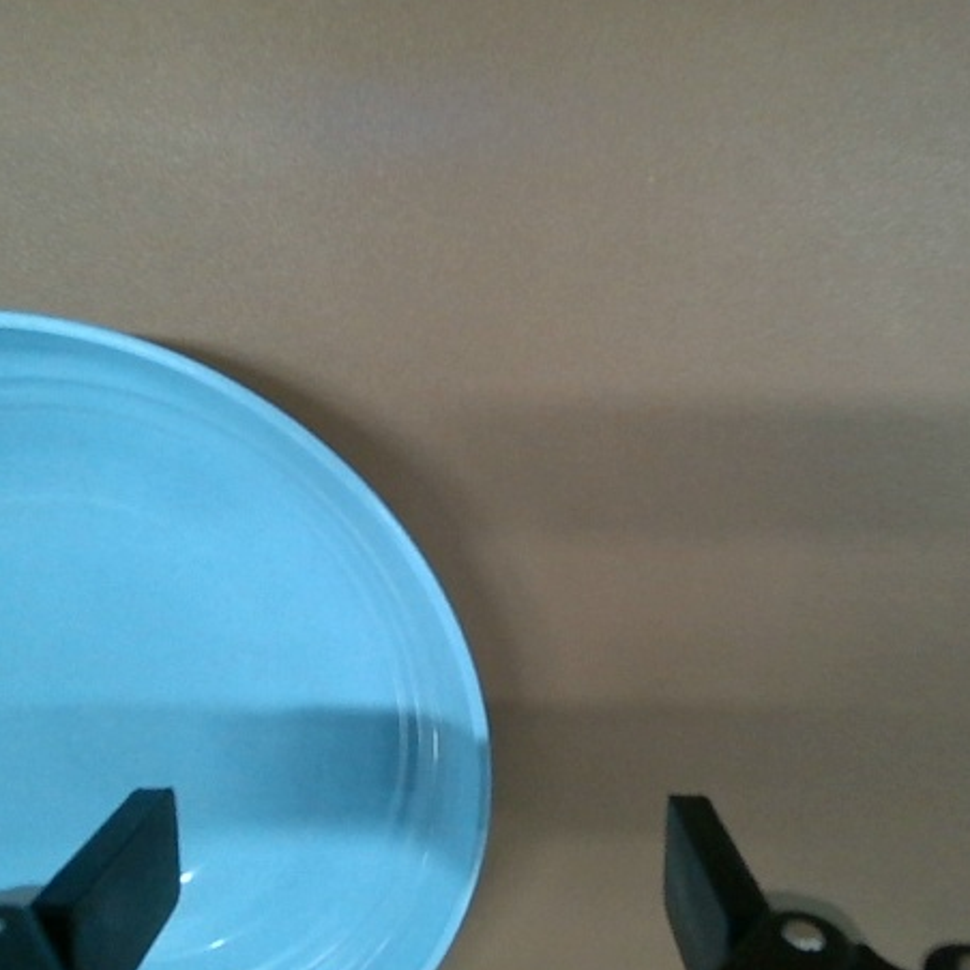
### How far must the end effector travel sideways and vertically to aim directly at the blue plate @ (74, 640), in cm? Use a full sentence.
The end effector points straight at the blue plate @ (74, 640) after shifting 8.4 centimetres left and 2.7 centimetres up.

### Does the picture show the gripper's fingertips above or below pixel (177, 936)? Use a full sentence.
In the picture, the gripper's fingertips are above pixel (177, 936).

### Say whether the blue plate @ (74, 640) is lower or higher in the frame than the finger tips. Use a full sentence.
In the frame, the blue plate @ (74, 640) appears higher than the finger tips.

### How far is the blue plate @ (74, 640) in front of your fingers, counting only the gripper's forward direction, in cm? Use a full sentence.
The approach-axis offset between the TCP and the blue plate @ (74, 640) is 3.1 centimetres.

